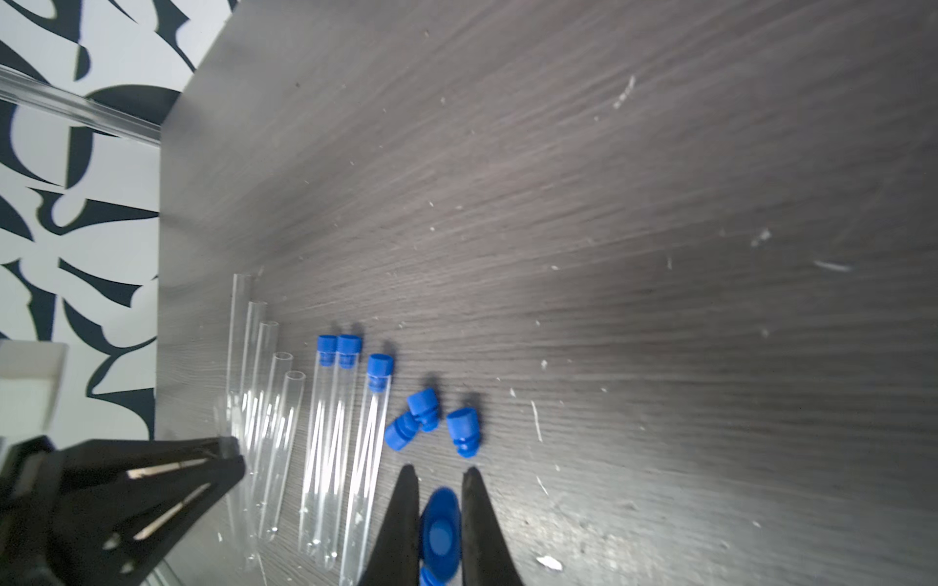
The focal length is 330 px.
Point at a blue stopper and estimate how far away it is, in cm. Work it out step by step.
Pixel: (460, 420)
Edges: (459, 410), (471, 456)
Apparent span = sqrt((471 - 459)**2 + (456 - 410)**2) = 48 px
Real span ~ 2.4 cm
Depth = focal length * real span / apparent span = 330 * 2.4 / 48 = 16.5 cm
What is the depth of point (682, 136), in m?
0.124
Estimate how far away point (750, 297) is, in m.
0.110
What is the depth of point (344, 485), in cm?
24.8
